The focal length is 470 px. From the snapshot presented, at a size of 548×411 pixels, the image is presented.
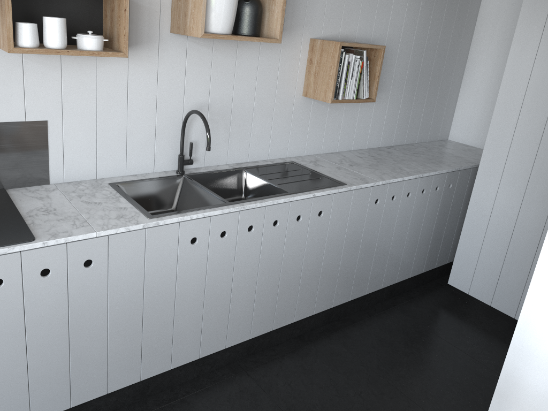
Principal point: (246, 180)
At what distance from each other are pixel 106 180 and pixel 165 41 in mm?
730

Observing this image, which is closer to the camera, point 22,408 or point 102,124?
point 22,408

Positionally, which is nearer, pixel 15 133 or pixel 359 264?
pixel 15 133

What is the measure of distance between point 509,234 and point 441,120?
1.32m

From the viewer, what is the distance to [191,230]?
2.02 m

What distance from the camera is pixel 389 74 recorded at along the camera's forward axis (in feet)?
11.0

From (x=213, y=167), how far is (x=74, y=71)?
0.91m

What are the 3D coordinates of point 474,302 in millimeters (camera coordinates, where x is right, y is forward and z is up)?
(1577, 3269, -847)

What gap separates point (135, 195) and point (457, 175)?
218 centimetres

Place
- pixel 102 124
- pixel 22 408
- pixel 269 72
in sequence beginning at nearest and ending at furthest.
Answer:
pixel 22 408 < pixel 102 124 < pixel 269 72

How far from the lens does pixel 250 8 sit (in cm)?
226

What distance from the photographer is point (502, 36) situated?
3621 millimetres

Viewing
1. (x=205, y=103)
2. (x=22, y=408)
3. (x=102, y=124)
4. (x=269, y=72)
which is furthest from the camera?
(x=269, y=72)

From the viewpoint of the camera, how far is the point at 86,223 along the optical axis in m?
1.82

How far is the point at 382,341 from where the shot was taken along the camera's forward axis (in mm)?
2753

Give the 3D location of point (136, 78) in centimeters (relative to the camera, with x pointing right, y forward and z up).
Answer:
(-53, 226, 48)

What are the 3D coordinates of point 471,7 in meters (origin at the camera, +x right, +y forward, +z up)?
(1.74, 3.67, 1.34)

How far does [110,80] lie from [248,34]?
69 cm

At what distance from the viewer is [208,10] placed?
2.12m

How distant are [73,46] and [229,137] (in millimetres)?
1010

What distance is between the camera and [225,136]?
8.77ft

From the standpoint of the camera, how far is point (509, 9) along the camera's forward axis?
11.7 ft

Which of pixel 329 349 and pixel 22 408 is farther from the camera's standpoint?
pixel 329 349
